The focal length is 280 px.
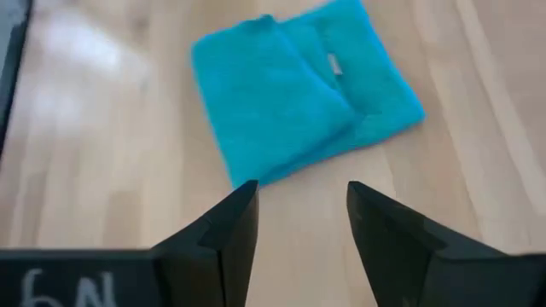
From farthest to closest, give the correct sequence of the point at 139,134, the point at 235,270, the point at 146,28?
the point at 146,28
the point at 139,134
the point at 235,270

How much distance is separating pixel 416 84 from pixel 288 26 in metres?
0.13

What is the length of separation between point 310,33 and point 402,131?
0.403ft

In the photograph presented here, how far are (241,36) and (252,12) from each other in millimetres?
51

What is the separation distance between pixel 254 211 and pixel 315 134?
5.12 inches

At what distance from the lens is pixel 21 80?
1.316 ft

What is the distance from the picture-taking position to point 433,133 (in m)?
0.21

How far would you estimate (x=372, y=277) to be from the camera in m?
0.09

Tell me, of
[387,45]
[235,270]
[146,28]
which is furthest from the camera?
[146,28]

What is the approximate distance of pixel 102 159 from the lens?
0.31 m

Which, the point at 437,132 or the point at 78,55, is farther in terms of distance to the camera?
the point at 78,55

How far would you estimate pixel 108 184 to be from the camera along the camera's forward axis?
0.977 feet

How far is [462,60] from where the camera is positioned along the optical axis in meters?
0.22

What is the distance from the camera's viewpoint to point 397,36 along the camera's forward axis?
0.807 ft

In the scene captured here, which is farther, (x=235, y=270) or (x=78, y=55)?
(x=78, y=55)

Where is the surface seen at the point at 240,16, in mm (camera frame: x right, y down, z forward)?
(-37, -154, 308)

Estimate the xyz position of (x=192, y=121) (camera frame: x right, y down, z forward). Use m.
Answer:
(-0.084, -0.034, 0.287)

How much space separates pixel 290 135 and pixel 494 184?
15.1cm

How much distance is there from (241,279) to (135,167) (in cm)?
24.9

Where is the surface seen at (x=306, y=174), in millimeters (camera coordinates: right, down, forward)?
(29, 17, 236)

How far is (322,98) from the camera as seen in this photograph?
8.90 inches

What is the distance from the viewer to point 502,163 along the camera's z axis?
7.71 inches
